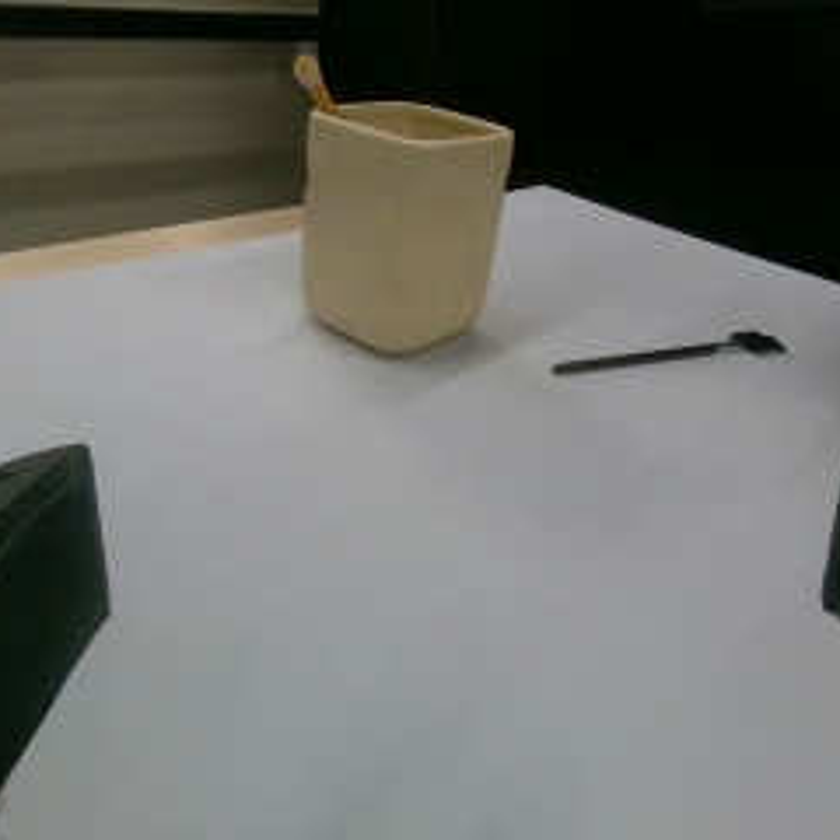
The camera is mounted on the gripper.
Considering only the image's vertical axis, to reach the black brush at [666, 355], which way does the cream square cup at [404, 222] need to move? Down
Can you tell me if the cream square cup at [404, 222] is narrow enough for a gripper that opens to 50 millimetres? No
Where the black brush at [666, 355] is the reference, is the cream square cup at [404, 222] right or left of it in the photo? Left
